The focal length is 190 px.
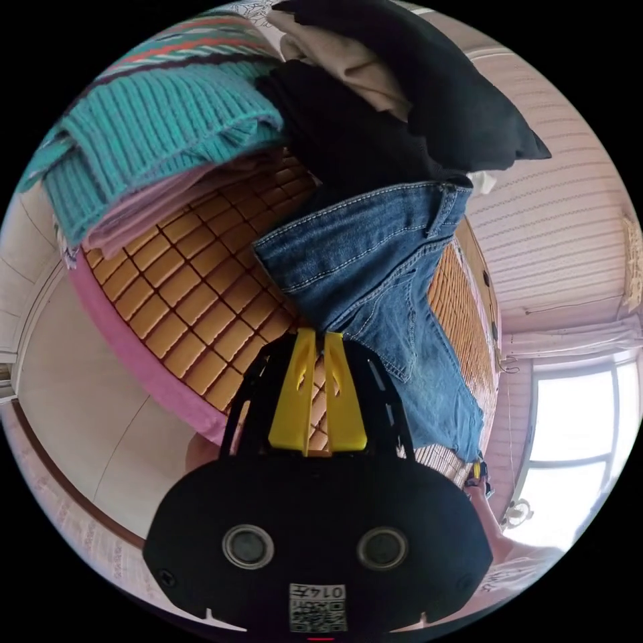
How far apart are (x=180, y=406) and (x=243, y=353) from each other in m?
0.103

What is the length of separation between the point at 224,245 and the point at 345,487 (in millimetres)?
252

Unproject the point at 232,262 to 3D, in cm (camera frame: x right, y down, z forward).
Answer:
(-11.3, -8.0, 20.4)

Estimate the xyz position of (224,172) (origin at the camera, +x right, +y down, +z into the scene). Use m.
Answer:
(-0.139, -0.215, 0.181)

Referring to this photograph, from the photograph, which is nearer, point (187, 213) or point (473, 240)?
point (187, 213)

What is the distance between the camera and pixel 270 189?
0.239 metres

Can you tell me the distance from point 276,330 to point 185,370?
0.117m

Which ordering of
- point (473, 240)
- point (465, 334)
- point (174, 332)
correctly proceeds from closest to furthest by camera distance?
point (174, 332)
point (465, 334)
point (473, 240)

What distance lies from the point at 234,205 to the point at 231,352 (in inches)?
7.69

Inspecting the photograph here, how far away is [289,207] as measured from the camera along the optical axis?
0.255m

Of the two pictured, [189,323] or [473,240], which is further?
[473,240]

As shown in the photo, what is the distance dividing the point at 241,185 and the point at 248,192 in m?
0.017

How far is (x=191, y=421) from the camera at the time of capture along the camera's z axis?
18.0 cm

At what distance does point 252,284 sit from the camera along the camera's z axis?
8.54 inches

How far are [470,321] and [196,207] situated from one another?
3.523ft

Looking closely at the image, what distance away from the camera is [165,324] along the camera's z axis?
0.511ft

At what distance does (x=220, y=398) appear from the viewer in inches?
7.17

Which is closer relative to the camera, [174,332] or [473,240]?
[174,332]

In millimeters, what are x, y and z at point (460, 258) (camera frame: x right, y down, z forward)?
(749, -389, 846)

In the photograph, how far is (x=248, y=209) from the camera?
8.59 inches

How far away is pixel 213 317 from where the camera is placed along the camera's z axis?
187 mm

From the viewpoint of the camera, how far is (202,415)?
18.0cm

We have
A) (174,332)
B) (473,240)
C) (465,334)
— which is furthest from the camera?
(473,240)
